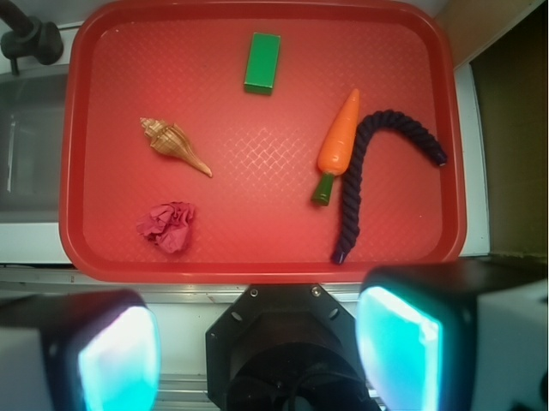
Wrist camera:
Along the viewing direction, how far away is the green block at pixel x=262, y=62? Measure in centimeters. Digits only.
28.3
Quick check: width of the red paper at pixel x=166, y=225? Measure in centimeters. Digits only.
4.3
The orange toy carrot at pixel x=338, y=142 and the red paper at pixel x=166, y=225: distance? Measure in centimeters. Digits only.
17.8
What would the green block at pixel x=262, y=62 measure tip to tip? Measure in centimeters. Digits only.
6.3
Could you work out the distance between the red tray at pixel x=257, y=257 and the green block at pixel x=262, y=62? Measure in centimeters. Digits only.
19.8
